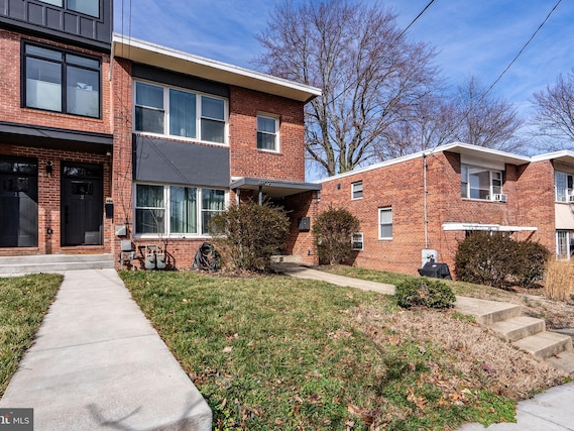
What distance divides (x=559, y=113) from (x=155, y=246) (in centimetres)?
3019

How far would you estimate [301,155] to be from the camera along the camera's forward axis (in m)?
12.2

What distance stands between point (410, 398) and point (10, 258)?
905 centimetres

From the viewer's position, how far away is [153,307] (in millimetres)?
4961

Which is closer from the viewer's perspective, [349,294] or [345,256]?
[349,294]

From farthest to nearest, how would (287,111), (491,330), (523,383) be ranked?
(287,111), (491,330), (523,383)

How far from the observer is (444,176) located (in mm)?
12207

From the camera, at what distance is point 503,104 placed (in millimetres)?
25673

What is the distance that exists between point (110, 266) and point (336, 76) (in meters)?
18.2

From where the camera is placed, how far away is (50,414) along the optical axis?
7.45 ft

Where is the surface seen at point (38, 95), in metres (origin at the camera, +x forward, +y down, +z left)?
(9.16, -3.30, 6.82)

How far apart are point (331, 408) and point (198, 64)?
31.0ft

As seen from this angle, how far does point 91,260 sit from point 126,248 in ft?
3.11

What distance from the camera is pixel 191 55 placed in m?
9.44

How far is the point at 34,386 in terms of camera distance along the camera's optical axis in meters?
2.65

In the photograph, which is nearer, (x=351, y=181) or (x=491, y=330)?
(x=491, y=330)

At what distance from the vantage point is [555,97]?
24883mm

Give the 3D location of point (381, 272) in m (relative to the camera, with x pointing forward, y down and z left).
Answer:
(12.05, 2.04, -3.42)

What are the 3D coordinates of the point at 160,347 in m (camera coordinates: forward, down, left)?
(3.55, 1.41, 1.34)

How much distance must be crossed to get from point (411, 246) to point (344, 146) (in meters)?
10.9

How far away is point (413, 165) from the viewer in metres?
13.2

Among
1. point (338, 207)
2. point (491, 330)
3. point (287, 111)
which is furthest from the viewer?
point (338, 207)
